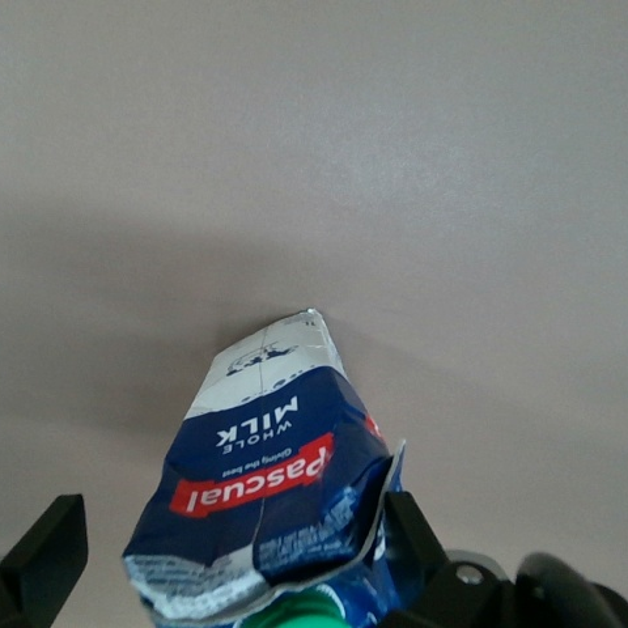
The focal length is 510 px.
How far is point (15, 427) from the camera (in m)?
0.34
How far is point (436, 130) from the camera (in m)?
0.29
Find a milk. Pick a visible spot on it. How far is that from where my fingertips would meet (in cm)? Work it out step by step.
Where the fingertips would meet: pixel (235, 500), depth ≈ 16.4 cm
Milk: pixel (266, 445), depth ≈ 17.8 cm
Ahead = object depth − fingertip depth = 17.8 − 16.4 = 1.4 cm
Right of the fingertips ≈ 1.0 cm
Down from the fingertips ≈ -1.4 cm
Total distance = √(ahead² + right² + down²) = √(1.4² + 1.0² + (-1.4)²) = 2.2 cm
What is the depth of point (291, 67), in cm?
28.5
